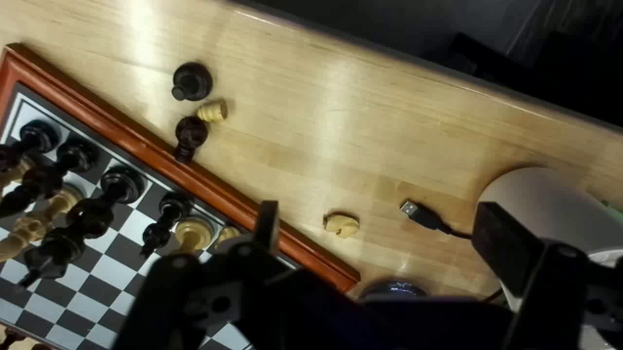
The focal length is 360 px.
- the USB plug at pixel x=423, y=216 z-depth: 13.2 inches
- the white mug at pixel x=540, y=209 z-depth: 10.0 inches
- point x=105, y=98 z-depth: 12.0 inches
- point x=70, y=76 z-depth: 11.7 inches
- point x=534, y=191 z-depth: 10.7 inches
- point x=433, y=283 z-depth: 15.2 inches
